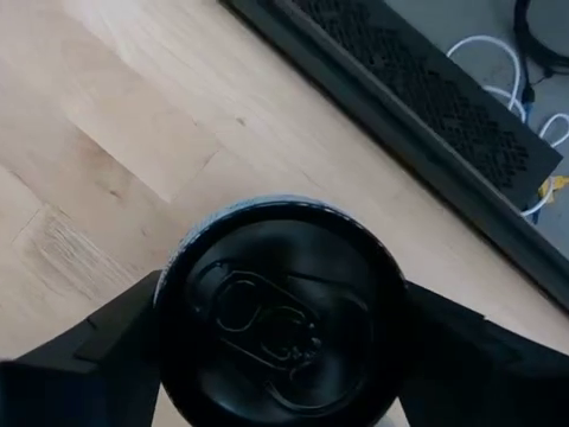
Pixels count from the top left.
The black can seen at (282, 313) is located 2.6 centimeters from the end effector's fingertips.
